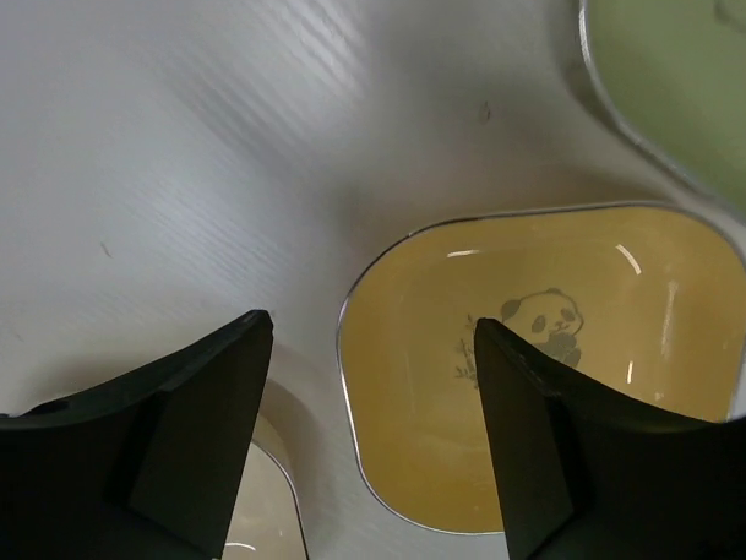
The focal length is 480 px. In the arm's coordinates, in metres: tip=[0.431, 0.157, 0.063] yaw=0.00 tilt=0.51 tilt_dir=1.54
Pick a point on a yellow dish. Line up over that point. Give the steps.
Yellow dish: pixel (632, 295)
Going straight down, the gripper lands at: (372, 282)
Gap right in the picture ~ 0.103 m
Gap up in the picture ~ -0.009 m
Picture right, in the arm's axes = (cos(yaw), sin(yaw)) = (cos(0.00), sin(0.00)) = (1.000, 0.000)
Picture up, in the arm's axes = (-sin(yaw), cos(yaw)) = (0.000, 1.000)
Move = gap right * picture right + gap up * picture up = 0.103 * (1.000, 0.000) + (-0.009) * (0.000, 1.000) = (0.103, -0.009) m
Target = tip + move = (0.431, 0.157) + (0.103, -0.009) = (0.534, 0.148) m
Distance to move = sqrt(0.103**2 + (-0.009)**2) = 0.103 m
Lined up before the move (within 0.02 m)? 0.103 >= 0.02, so no
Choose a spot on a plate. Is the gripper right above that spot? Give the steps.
Plate: pixel (681, 48)
Going straight down, the gripper lands at: (372, 282)
Gap right in the picture ~ 0.105 m
Gap up in the picture ~ 0.081 m
Picture right, in the arm's axes = (cos(yaw), sin(yaw)) = (cos(0.00), sin(0.00)) = (1.000, 0.000)
Picture up, in the arm's axes = (-sin(yaw), cos(yaw)) = (0.000, 1.000)
Move = gap right * picture right + gap up * picture up = 0.105 * (1.000, 0.000) + 0.081 * (0.000, 1.000) = (0.105, 0.081) m
Target = tip + move = (0.431, 0.157) + (0.105, 0.081) = (0.536, 0.238) m
Distance to move = sqrt(0.105**2 + 0.081**2) = 0.133 m
Lined up (within 0.02 m)? 0.133 >= 0.02, so no
